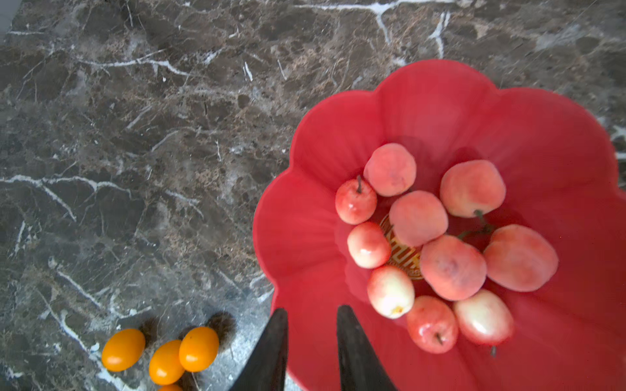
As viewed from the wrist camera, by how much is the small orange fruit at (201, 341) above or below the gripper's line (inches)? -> down by 4.3 in
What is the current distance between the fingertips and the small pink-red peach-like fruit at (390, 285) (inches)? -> about 3.6 in
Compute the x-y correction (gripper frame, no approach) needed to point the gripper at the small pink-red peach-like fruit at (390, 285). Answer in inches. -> right by 2.3 in, down by 1.7 in
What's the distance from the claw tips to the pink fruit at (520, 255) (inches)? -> about 5.9 in
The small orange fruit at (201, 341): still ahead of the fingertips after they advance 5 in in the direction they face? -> no
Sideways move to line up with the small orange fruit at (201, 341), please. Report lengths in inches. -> left by 4.0 in
